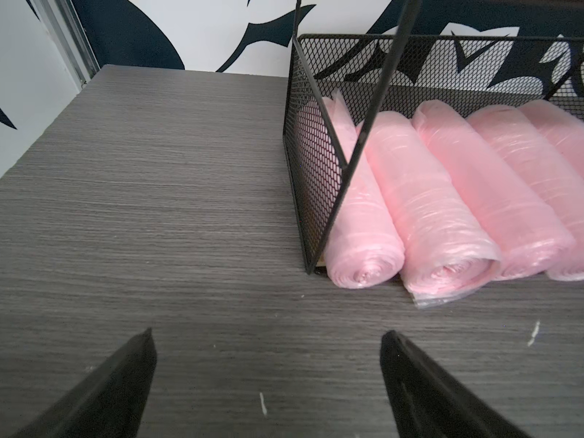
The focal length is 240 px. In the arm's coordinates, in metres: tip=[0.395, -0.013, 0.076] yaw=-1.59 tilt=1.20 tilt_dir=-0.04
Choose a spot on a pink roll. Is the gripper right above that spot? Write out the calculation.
Pink roll: pixel (518, 219)
Spot straight below the gripper: (258, 379)
Offset right in the picture ≈ 0.154 m
Offset up in the picture ≈ 0.069 m
Picture right, in the arm's axes = (cos(yaw), sin(yaw)) = (cos(-1.59), sin(-1.59)) = (-0.019, -1.000)
Picture up, in the arm's axes = (-sin(yaw), cos(yaw)) = (1.000, -0.019)
Move = offset right × picture right + offset up × picture up = 0.154 × (-0.019, -1.000) + 0.069 × (1.000, -0.019) = (0.066, -0.155) m
Target = tip + move = (0.395, -0.013) + (0.066, -0.155) = (0.461, -0.168) m
Length of the move = √(0.066² + (-0.155)²) = 0.168 m
Lined up (within 0.02 m)? 0.168 ≥ 0.02, so no
